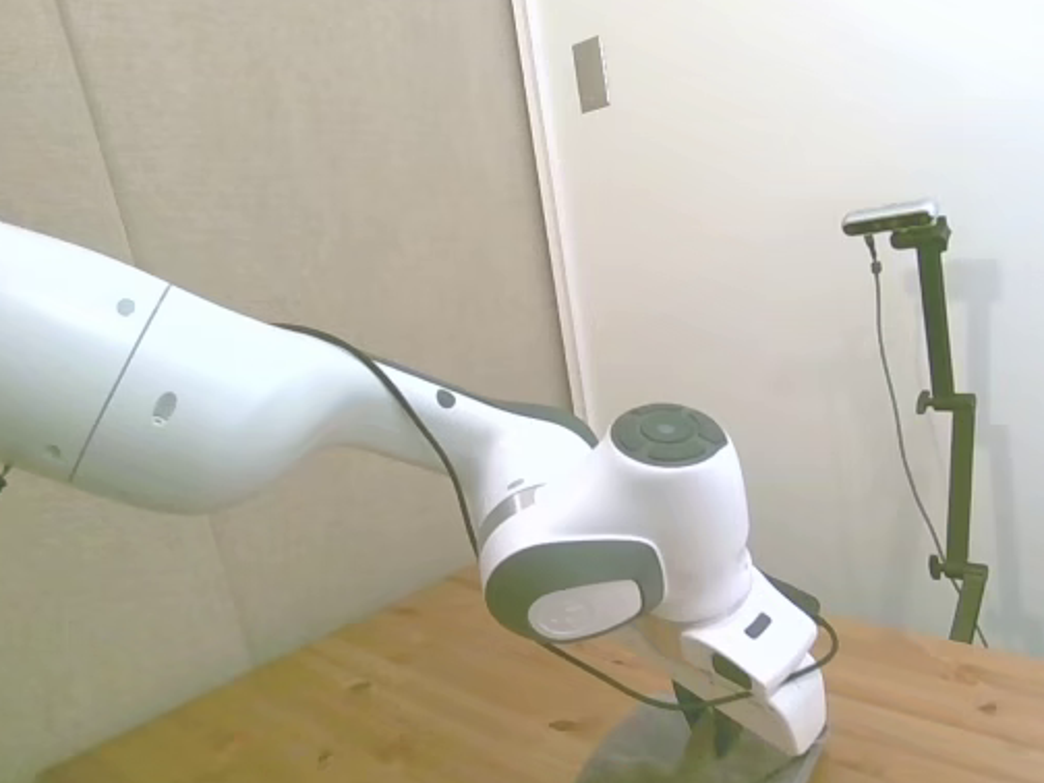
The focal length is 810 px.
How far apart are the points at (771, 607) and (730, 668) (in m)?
0.05
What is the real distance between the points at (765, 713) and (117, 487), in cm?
42.2
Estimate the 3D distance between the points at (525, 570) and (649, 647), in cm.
20.5
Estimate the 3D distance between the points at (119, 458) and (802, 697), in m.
0.42
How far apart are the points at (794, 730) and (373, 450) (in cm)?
33.9
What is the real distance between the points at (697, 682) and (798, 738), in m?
0.09
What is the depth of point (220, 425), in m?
0.38
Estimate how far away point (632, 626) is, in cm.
64.8
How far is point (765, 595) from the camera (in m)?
0.56
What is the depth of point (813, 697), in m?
0.56
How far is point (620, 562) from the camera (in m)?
0.48
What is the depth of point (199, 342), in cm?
37.7
